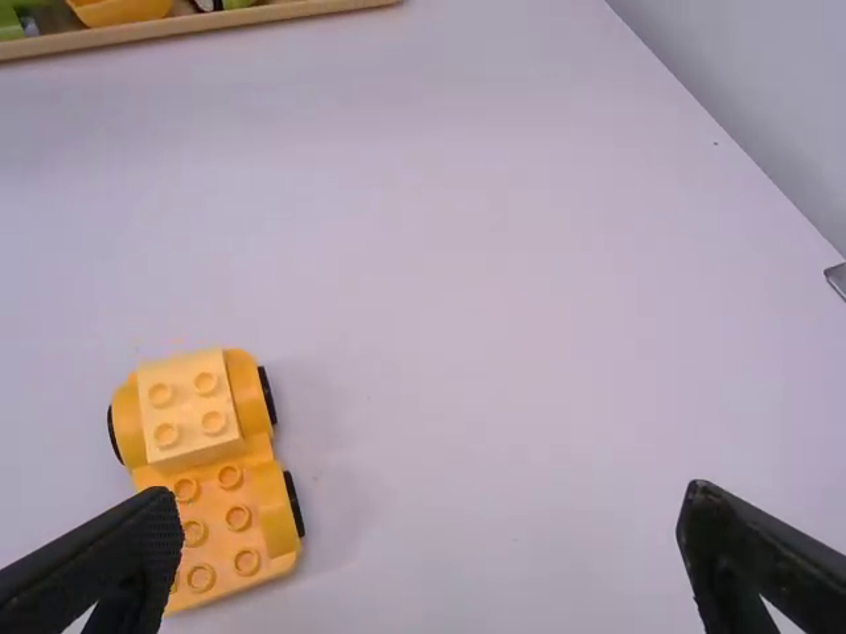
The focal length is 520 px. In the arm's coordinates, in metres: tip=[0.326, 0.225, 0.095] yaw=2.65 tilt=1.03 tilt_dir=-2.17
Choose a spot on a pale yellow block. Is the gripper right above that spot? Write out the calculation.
Pale yellow block: at (189, 406)
Going straight down, the gripper lands at: (372, 587)
Error right in the image ≈ -0.073 m
Error up in the image ≈ 0.055 m
Image right, in the arm's axes = (cos(yaw), sin(yaw)) = (cos(2.65), sin(2.65)) = (-0.882, 0.472)
Image up, in the arm's axes = (-sin(yaw), cos(yaw)) = (-0.472, -0.882)
Move = error right × image right + error up × image up = -0.073 × (-0.882, 0.472) + 0.055 × (-0.472, -0.882) = (0.038, -0.083) m
Target = tip + move = (0.326, 0.225) + (0.038, -0.083) = (0.364, 0.142) m
Distance to move = √(0.038² + (-0.083)²) = 0.091 m
Lined up (within 0.02 m)? 0.091 ≥ 0.02, so no
